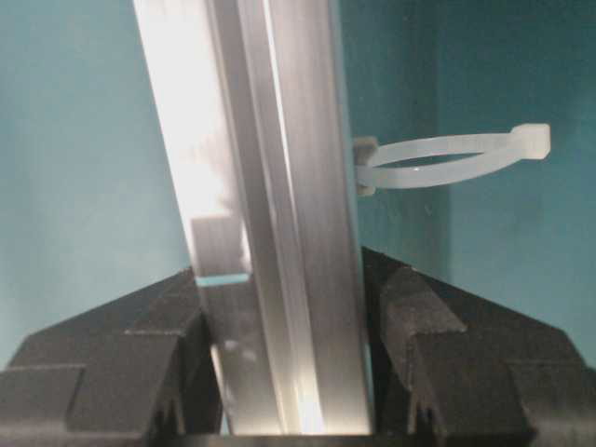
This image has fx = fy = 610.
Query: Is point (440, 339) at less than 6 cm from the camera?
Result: no
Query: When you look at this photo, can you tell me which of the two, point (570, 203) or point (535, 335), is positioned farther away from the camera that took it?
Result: The more distant is point (570, 203).
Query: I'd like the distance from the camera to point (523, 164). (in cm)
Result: That's 18.9 cm.
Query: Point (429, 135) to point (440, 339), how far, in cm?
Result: Roughly 10.8 cm.
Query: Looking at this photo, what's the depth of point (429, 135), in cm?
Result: It's roughly 18.5 cm from the lens.
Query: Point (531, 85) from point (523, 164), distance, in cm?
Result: Somewhere around 2.5 cm.
